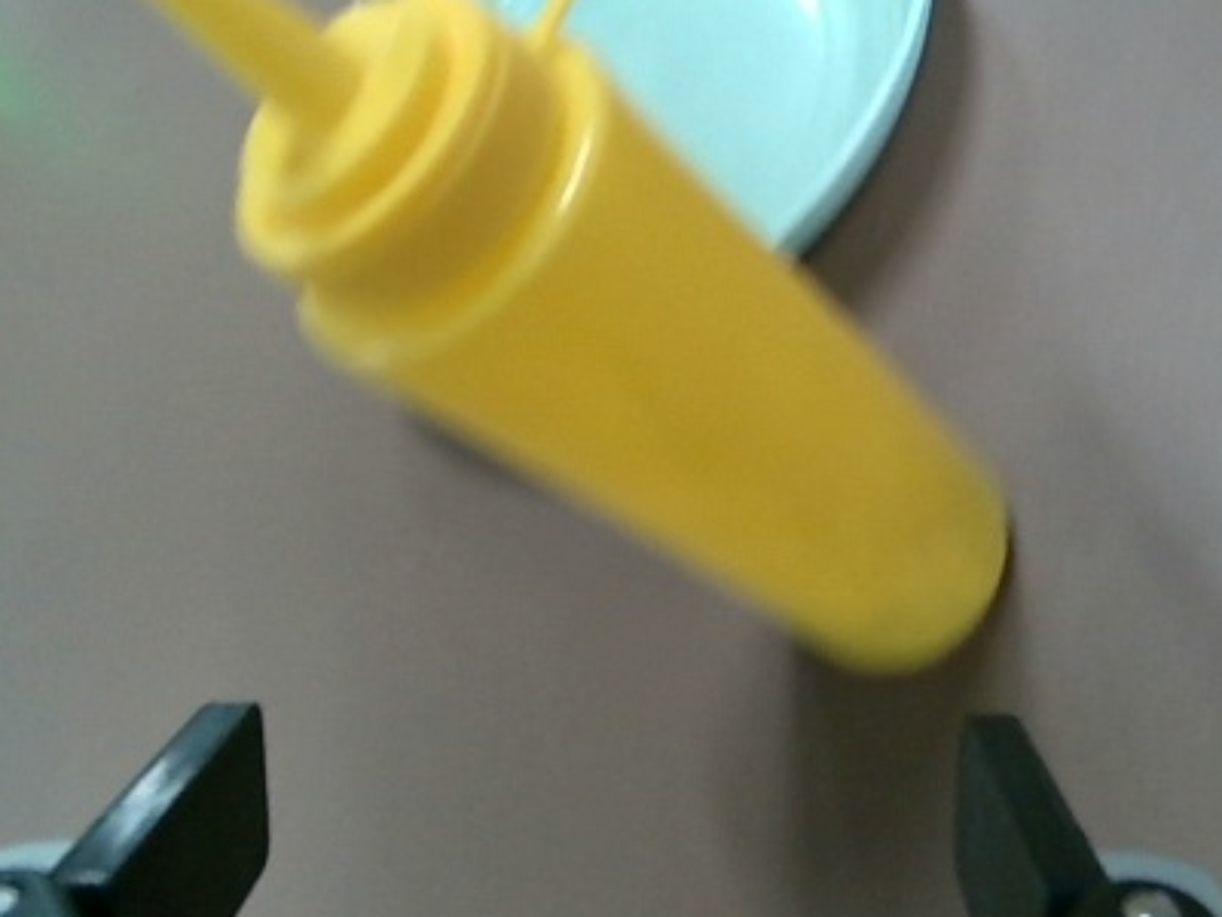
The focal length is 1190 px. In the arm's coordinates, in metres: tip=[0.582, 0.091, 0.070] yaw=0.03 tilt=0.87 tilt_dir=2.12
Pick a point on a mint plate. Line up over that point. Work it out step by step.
Mint plate: at (771, 29)
Going straight down, the gripper lands at: (838, 824)
Error right in the image ≈ 0.001 m
Error up in the image ≈ 0.204 m
Image right, in the arm's axes = (cos(yaw), sin(yaw)) = (cos(0.03), sin(0.03)) = (1.000, 0.030)
Image up, in the arm's axes = (-sin(yaw), cos(yaw)) = (-0.030, 1.000)
Move = error right × image right + error up × image up = 0.001 × (1.000, 0.030) + 0.204 × (-0.030, 1.000) = (-0.005, 0.204) m
Goal = tip + move = (0.582, 0.091) + (-0.005, 0.204) = (0.577, 0.295) m
Length of the move = √((-0.005)² + 0.204²) = 0.204 m
Lined up already (within 0.02 m)? 0.204 ≥ 0.02, so no
